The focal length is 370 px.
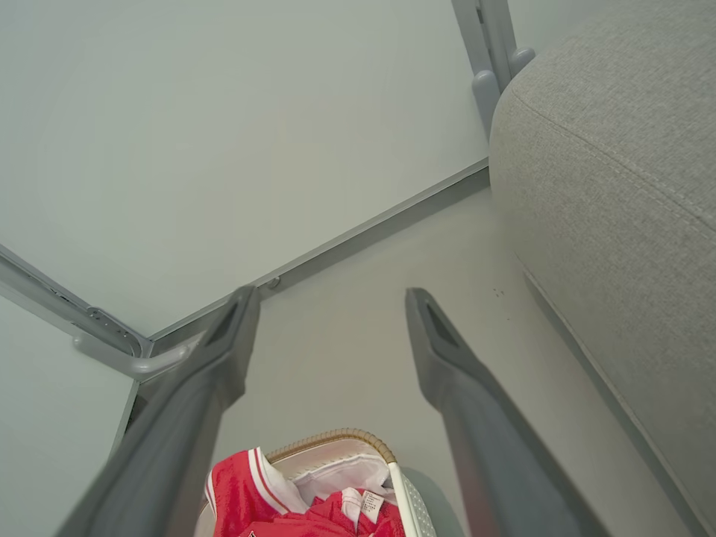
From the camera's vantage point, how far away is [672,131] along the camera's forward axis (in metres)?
0.237

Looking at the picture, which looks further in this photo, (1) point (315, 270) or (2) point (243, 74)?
(1) point (315, 270)

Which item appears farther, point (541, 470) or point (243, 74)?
point (243, 74)

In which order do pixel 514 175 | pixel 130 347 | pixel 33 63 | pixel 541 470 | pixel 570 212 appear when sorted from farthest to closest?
pixel 130 347, pixel 33 63, pixel 514 175, pixel 570 212, pixel 541 470

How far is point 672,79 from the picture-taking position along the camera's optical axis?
252 mm

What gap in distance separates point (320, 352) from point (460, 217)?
39.4 centimetres

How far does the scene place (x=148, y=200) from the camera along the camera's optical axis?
26.24 inches

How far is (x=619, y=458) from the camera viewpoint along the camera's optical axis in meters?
0.419

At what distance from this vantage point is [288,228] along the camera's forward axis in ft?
2.506

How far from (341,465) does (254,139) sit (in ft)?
1.744

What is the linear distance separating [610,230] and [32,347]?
2.897 feet

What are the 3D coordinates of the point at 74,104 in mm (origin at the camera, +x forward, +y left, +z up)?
(537, 460, 268)

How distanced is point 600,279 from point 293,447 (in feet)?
1.171

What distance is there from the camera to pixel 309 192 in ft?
2.350

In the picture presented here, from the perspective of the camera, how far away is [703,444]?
0.777 ft

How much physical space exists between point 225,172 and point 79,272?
42.6 centimetres

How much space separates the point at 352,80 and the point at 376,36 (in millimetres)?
73

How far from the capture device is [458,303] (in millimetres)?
642

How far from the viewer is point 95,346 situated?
72.2cm

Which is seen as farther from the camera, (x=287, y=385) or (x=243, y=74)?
(x=287, y=385)

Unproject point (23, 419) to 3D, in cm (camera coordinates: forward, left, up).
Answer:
(55.7, 57.6, -26.3)

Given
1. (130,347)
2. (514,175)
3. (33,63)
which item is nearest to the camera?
(514,175)

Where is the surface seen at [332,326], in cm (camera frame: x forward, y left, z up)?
(74.5, 5.4, -11.9)
